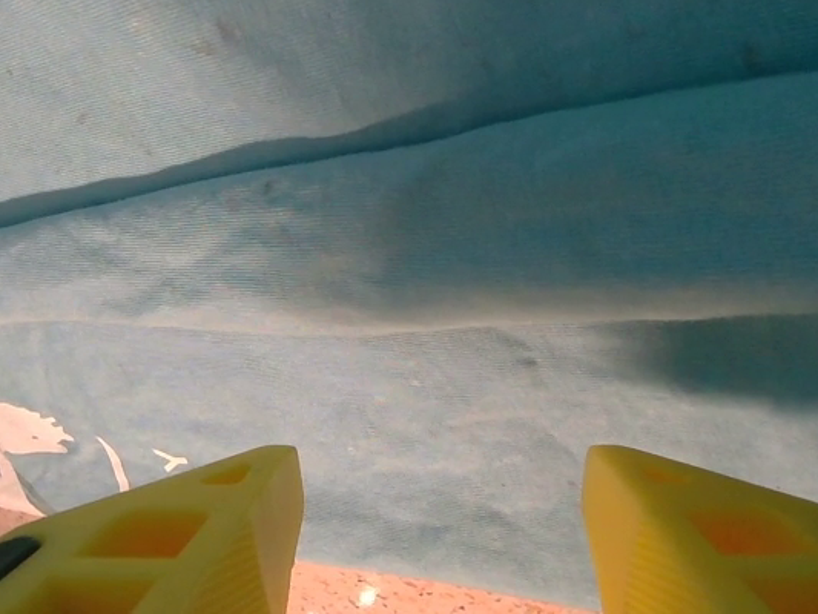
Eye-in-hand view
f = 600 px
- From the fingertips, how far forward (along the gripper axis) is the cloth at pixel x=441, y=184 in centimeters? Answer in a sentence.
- The fingertips would draw even with the cloth after a forward move of 1.7 cm.
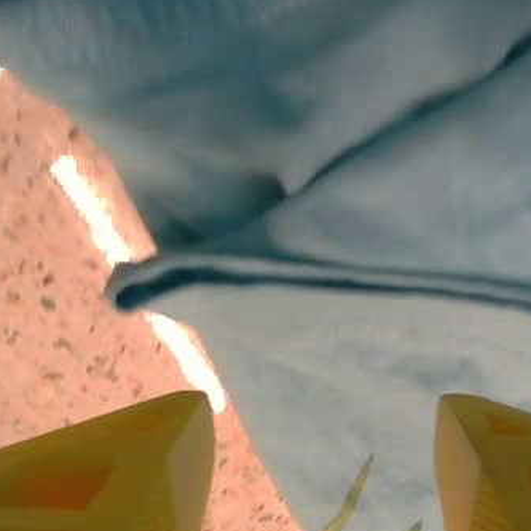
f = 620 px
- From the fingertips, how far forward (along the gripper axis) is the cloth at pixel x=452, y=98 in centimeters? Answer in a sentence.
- The fingertips would draw even with the cloth after a forward move of 5.6 cm.
